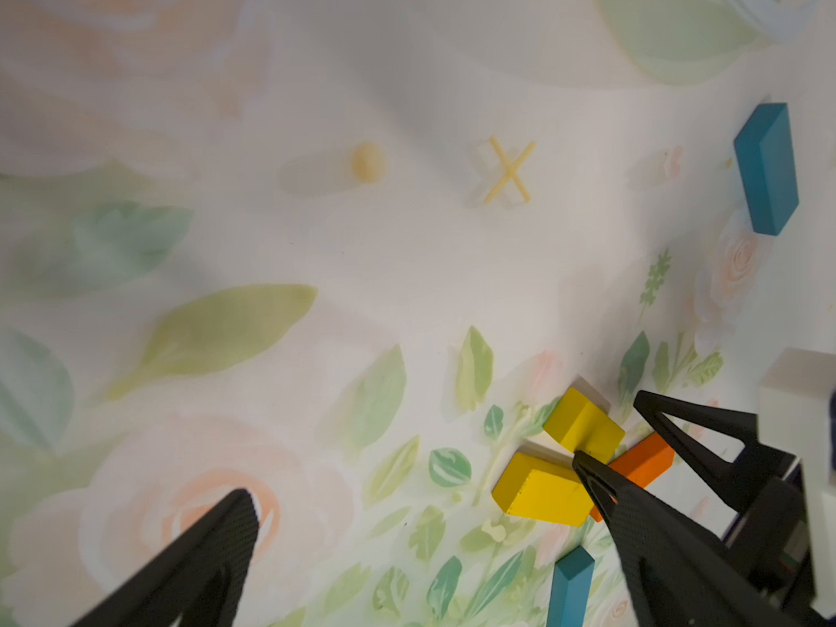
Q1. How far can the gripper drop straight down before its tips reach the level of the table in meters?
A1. About 0.069 m.

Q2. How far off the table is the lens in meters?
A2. About 0.129 m.

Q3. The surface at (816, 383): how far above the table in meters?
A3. About 0.094 m.

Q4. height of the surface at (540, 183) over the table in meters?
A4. About 0.000 m.

